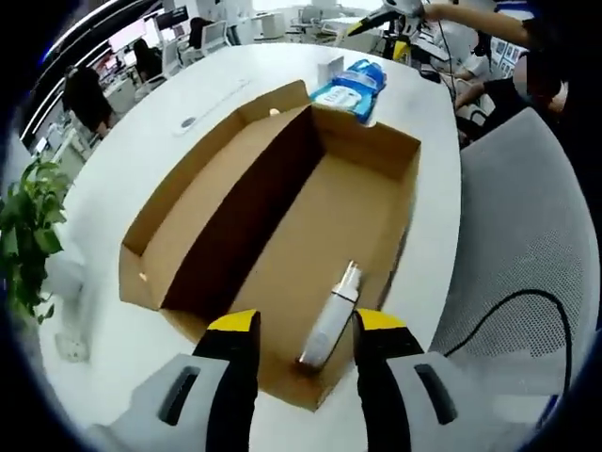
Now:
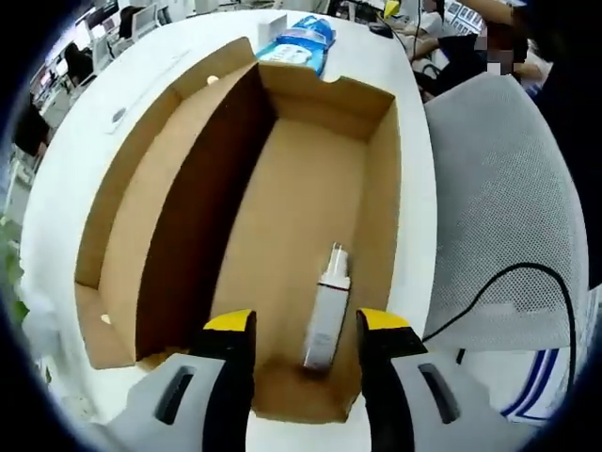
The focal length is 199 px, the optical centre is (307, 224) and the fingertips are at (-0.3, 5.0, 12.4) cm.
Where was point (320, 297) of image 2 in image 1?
[329, 303]
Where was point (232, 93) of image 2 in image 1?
[287, 129]
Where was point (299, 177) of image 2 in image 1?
[334, 204]
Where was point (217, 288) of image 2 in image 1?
[246, 281]
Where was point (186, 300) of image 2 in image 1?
[218, 281]
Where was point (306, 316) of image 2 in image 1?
[313, 318]
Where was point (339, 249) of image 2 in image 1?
[354, 267]
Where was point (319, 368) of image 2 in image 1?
[312, 364]
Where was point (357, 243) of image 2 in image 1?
[372, 265]
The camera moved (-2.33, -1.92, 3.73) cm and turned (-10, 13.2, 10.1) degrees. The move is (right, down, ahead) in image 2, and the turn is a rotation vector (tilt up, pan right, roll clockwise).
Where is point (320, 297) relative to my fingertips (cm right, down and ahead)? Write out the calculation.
In image 1: (329, 303)
Lens distortion: small
Corrected for the turn = (329, 303) rotated by (10, -13.2, -10.1) degrees = (293, 264)
Parallax in y = 264 - 297 = -33 px
Pixels from centre = 264 - 224 = 40 px
Depth = (focal length * move down - pixels from centre * move ahead) / parallax = (199 * (-1.92) - 40 * 3.73) / (-33) = (-382.08 - 149.2) / (-33) = -531.28 / (-33) = 16.1 cm
Right of the camera ~ 1.0 cm
Down from the camera ~ 6.2 cm
Offset = (right, down, depth) - fingertips = (1.0, 6.2, 16.1) - (-0.3, 5.0, 12.4) = (1.3, 1.2, 3.7) cm
If I closed now, would that point be between the fingertips? no
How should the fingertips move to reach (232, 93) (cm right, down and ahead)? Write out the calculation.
In image 1: (287, 129)
Lens distortion: too large to triangulate
Estimated depth ~ 14.2 cm
Right of the camera ~ -6.8 cm
Down from the camera ~ -11.8 cm
Offset = (right, down, depth) - fingertips = (-6.8, -11.8, 14.2) - (-0.3, 5.0, 12.4) = (-6.5, -16.8, 1.8) cm
If I closed now, would that point be between the fingertips? no
